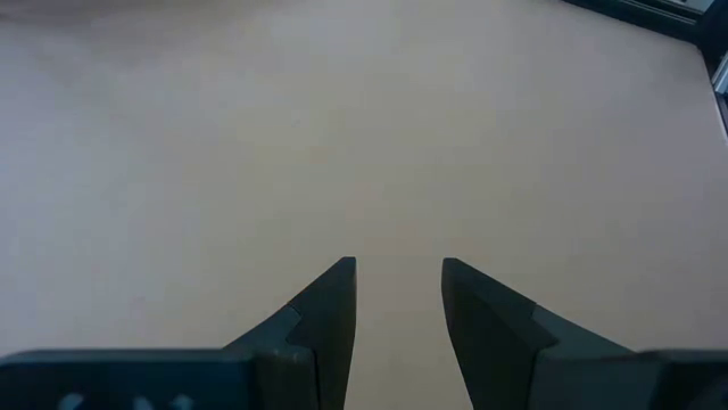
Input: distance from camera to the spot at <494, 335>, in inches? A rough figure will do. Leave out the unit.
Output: 3
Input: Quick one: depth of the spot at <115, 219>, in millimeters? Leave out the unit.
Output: 205
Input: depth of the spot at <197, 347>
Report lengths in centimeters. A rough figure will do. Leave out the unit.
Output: 17
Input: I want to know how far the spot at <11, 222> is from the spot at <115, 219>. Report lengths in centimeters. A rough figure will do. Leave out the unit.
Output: 5
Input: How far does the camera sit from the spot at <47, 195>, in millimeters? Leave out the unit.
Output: 204
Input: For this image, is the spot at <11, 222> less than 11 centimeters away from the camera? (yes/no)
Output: no
